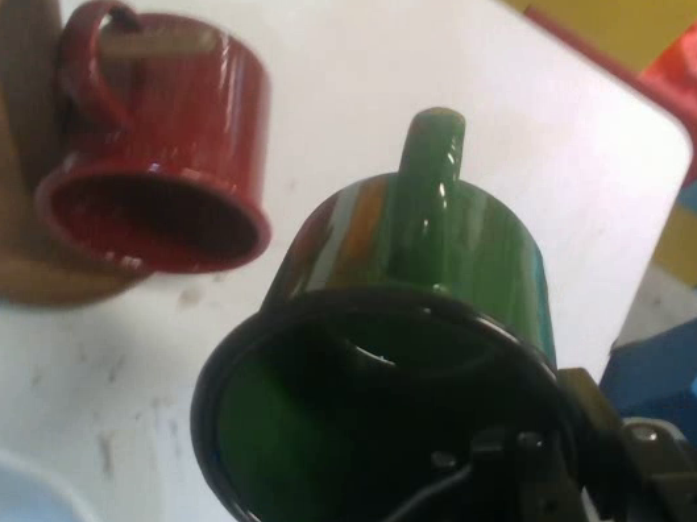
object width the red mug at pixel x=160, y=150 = 3.1 in
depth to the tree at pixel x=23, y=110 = 12.8 in
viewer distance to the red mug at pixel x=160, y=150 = 12.5 in
